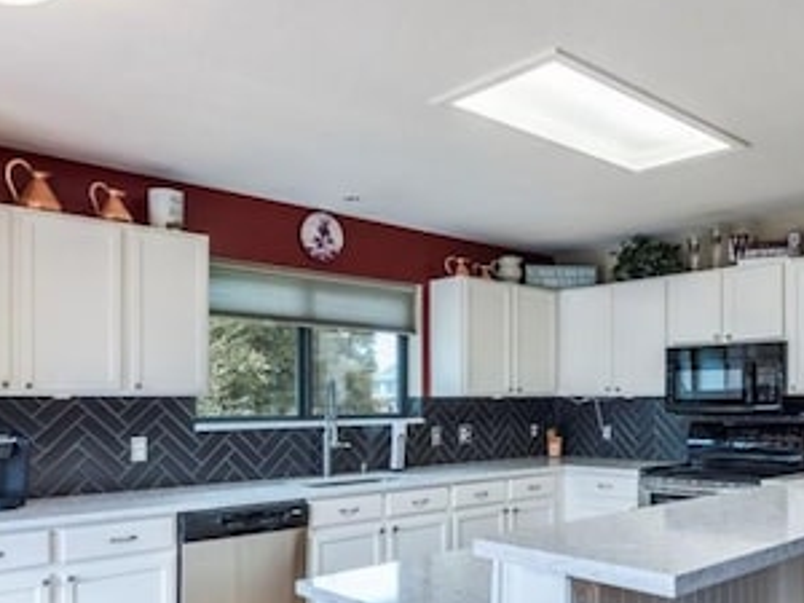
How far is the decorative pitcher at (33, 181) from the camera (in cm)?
336.1
